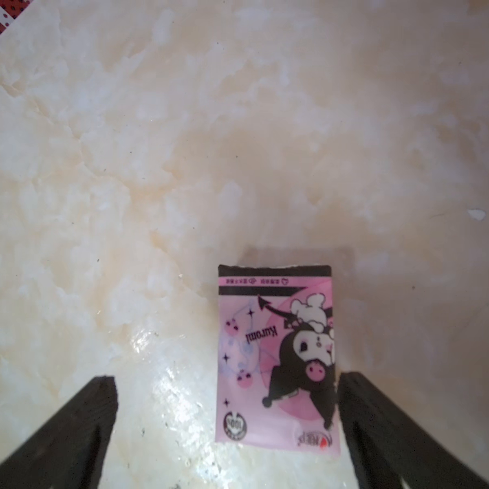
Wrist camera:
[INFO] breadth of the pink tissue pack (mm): 50
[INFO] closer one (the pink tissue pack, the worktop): pink tissue pack
